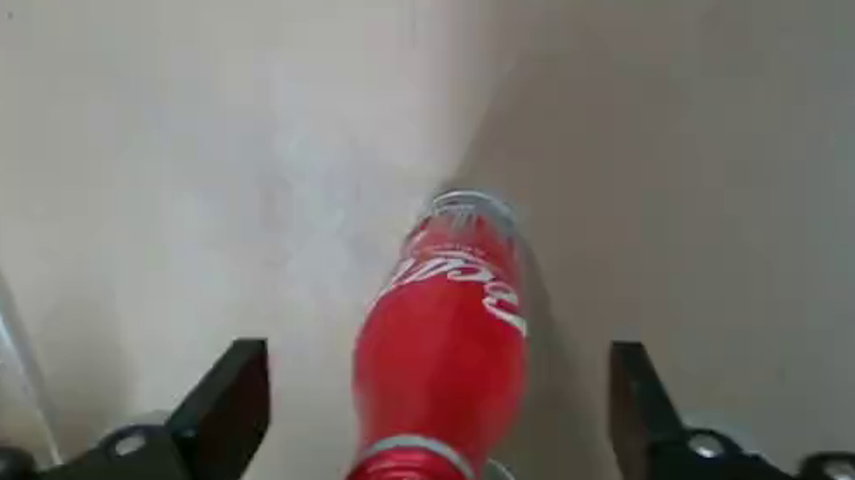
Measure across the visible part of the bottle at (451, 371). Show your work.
True span ≈ 4.5 cm
Opposite edges: (355, 365), (524, 376)
Span in the image = √((524 − 355)² + (376 − 365)²) = 169 px
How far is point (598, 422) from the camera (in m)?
0.315
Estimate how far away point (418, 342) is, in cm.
16.9
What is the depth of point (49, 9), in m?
0.297
